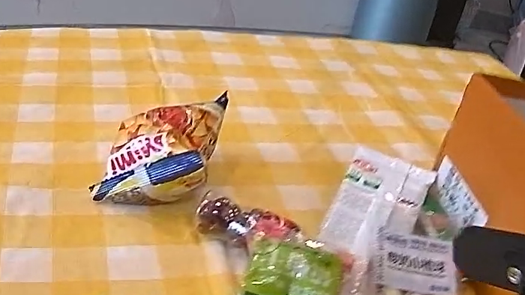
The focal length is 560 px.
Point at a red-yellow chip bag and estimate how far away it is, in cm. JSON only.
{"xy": [160, 154], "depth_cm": 32.8}
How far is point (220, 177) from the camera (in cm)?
39.6
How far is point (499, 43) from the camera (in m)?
2.053
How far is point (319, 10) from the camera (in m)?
1.684
